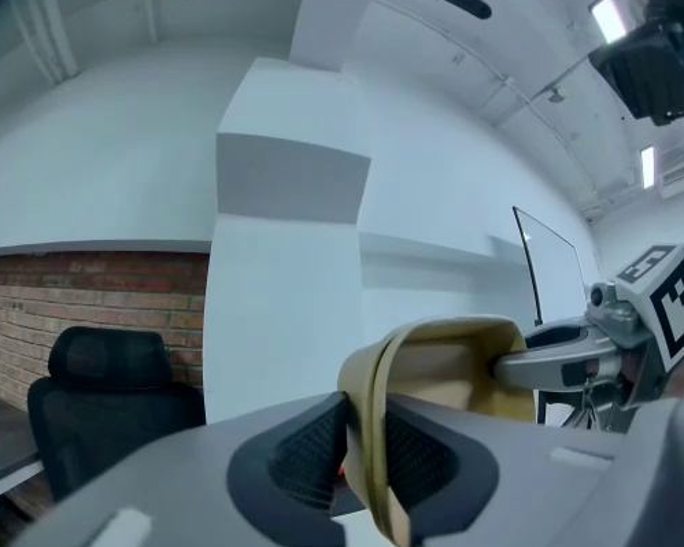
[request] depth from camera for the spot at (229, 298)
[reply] 482 mm
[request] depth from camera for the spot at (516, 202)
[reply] 1185 mm
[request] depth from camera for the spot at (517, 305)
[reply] 1062 mm
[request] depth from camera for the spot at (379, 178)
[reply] 767 mm
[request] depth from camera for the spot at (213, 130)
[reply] 656 mm
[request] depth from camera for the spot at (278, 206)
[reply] 560 mm
